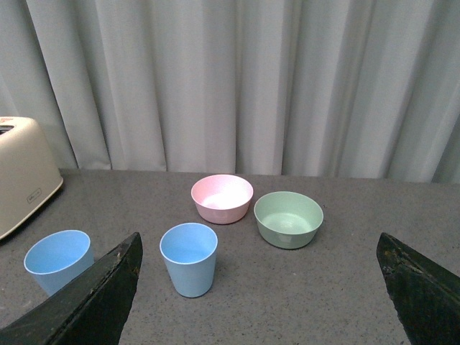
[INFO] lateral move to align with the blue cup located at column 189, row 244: left by 7 centimeters
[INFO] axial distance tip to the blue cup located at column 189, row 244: 24 centimeters
